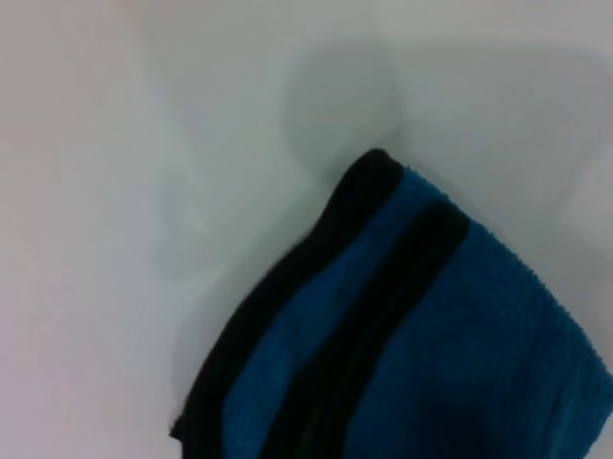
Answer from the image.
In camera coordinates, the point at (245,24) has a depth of 15.5 centimeters.
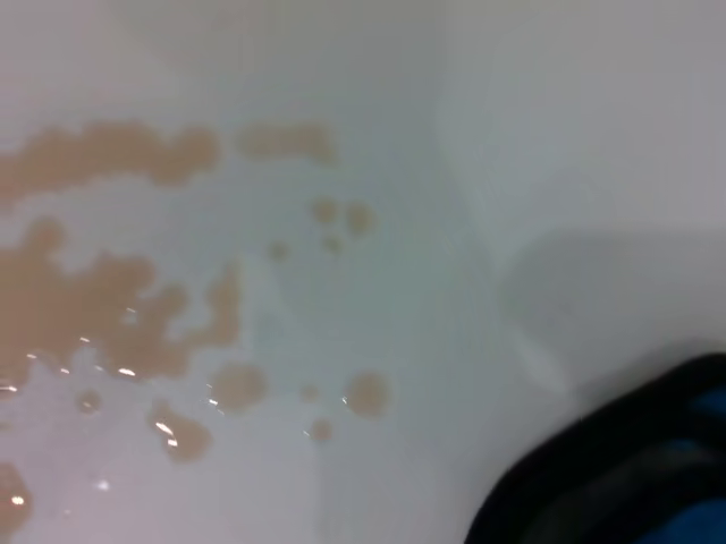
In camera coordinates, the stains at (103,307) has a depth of 19.5 centimeters.
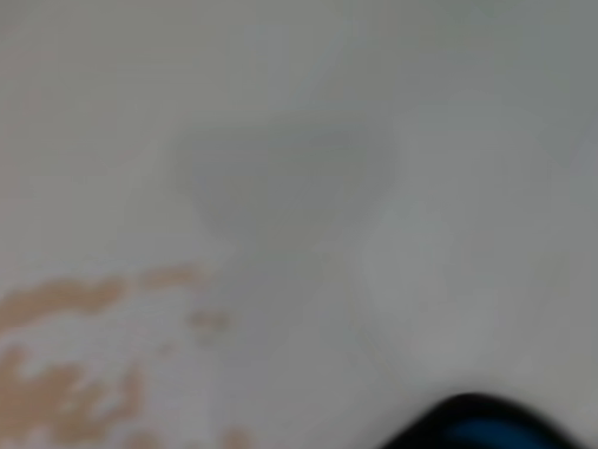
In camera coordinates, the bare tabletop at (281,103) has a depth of 34.5 centimeters.
